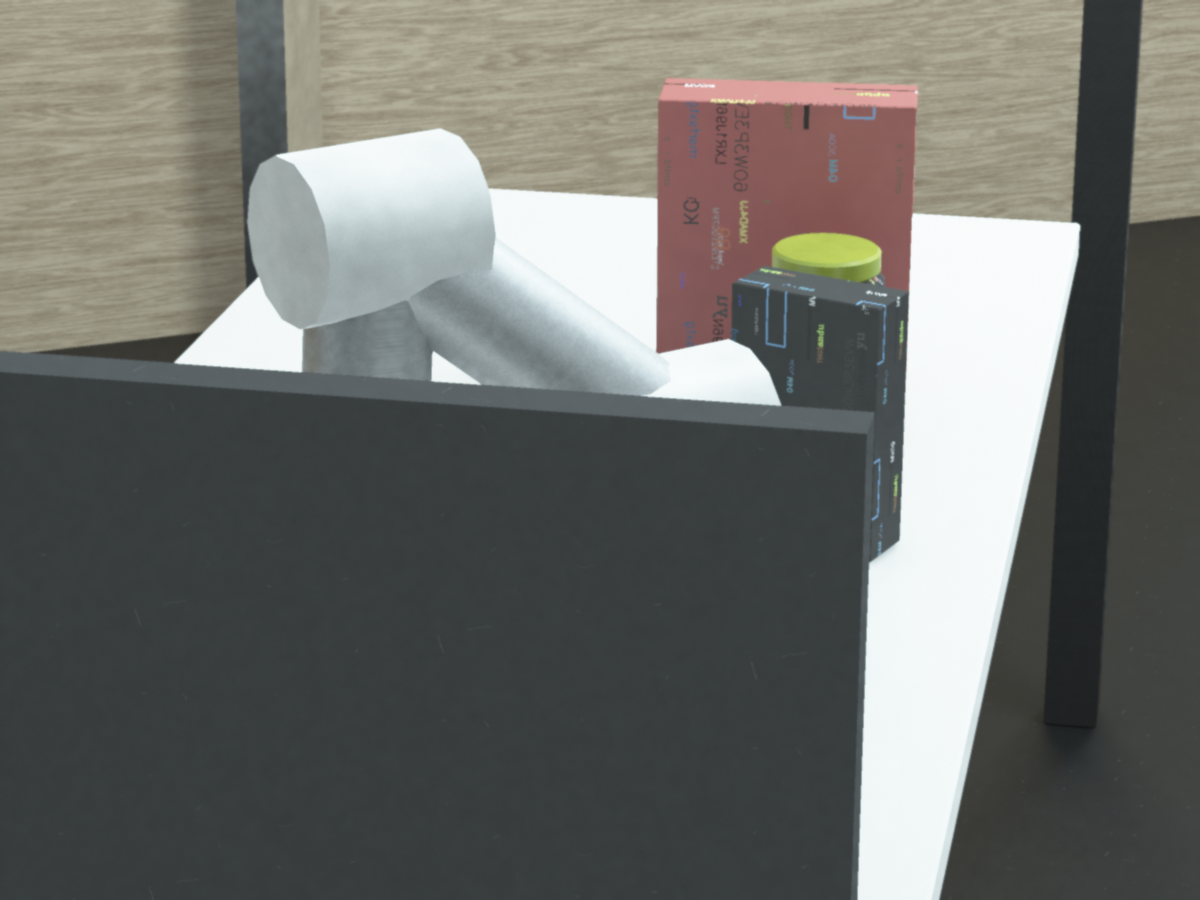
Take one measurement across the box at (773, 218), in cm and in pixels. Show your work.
Actual size ≈ 16.8 cm
Opposite edges: (657, 215), (912, 223)
Size in pixels = √((912 − 657)² + (223 − 215)²) = 255 px
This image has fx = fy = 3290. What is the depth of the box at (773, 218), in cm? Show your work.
Distance from the camera = focal length × actual size / size in pixels = 3290 × 16.8 / 255 = 216.8 cm
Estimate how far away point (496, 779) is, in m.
1.078
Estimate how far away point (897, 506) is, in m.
1.944
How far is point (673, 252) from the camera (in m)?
2.187
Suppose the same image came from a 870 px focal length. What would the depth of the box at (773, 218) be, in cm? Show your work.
Distance from the camera = focal length × actual size / size in pixels = 870 × 16.8 / 255 = 57.3 cm
